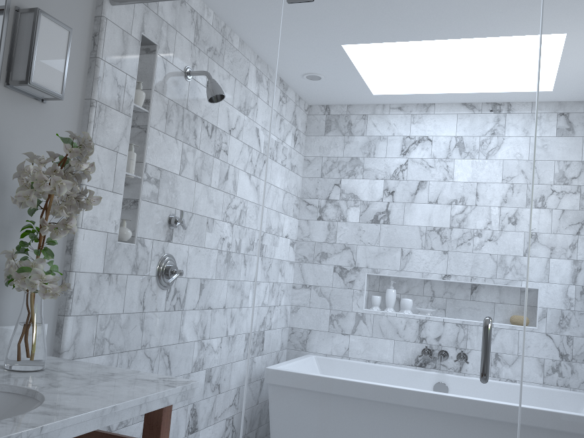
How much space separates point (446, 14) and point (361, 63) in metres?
1.10

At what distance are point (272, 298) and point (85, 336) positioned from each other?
188cm

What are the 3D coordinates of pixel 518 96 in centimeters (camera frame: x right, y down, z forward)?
(250, -135, 648)

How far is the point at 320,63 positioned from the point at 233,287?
280cm

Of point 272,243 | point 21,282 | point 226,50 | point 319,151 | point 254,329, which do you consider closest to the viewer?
point 21,282

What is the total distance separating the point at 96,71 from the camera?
2217 millimetres

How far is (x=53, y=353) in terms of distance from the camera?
2124 mm

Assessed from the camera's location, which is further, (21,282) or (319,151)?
(319,151)

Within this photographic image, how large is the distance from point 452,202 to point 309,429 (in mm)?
2825

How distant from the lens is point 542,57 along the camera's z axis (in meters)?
6.53

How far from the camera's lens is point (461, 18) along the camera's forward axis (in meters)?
5.96

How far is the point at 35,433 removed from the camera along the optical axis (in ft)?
3.93

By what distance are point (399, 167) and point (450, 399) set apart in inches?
110

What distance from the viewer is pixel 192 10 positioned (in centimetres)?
644

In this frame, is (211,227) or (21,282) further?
(211,227)

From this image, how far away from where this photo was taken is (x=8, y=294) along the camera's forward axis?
192 centimetres

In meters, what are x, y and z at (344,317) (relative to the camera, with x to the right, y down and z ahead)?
(0.53, 0.98, 5.87)

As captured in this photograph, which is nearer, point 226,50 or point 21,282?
point 21,282

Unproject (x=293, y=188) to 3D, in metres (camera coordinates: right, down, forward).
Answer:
(0.02, -0.34, 6.62)

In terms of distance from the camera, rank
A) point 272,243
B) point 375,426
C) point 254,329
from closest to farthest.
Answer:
1. point 375,426
2. point 254,329
3. point 272,243

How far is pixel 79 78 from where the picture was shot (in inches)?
86.0

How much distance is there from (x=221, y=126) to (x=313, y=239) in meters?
1.56

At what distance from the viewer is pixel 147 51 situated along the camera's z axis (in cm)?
615
